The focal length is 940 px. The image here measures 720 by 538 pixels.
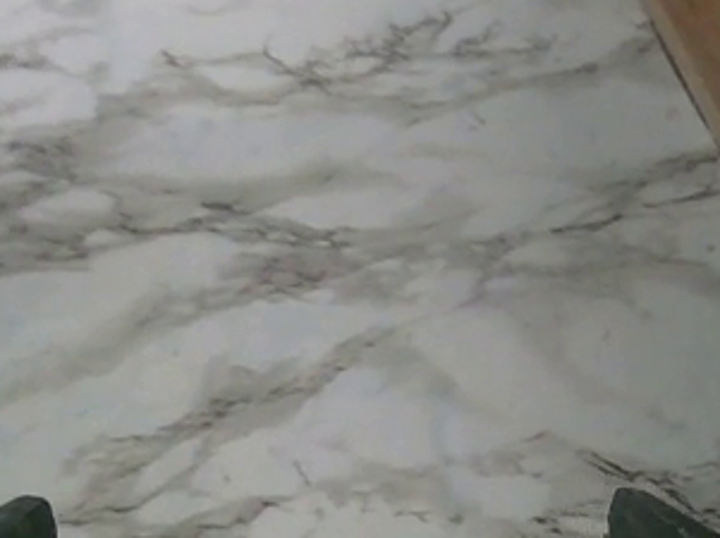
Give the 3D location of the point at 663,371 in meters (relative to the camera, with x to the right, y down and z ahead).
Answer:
(0.110, 0.037, 0.337)

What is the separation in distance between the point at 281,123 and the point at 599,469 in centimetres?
22.9

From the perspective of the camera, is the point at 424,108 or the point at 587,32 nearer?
the point at 424,108

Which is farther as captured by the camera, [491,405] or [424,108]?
[424,108]

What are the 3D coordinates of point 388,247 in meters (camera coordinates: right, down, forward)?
(0.012, -0.008, 0.392)

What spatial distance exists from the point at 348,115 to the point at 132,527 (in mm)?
224

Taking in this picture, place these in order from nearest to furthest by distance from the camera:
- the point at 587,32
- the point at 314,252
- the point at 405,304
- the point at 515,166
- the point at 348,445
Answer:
the point at 348,445, the point at 405,304, the point at 314,252, the point at 515,166, the point at 587,32

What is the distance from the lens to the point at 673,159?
1.357 feet

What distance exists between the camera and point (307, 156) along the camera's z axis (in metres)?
0.436

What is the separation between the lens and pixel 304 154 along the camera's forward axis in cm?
43.7

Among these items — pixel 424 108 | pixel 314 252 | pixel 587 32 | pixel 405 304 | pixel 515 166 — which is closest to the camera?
pixel 405 304

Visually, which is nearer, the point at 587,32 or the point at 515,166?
the point at 515,166

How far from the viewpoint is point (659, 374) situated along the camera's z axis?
0.337 m

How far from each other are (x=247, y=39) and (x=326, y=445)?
25.5cm

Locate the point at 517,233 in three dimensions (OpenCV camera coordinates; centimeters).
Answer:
(6.5, -1.4, 39.1)

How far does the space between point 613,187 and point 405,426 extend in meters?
0.148

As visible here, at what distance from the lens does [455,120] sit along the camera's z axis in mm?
444

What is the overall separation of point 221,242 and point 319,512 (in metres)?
0.139

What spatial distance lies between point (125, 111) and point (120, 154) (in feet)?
0.108

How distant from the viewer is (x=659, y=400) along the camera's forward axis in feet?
1.078

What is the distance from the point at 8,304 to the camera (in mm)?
388

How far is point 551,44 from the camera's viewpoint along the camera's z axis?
0.478 metres

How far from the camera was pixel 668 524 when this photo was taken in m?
0.119
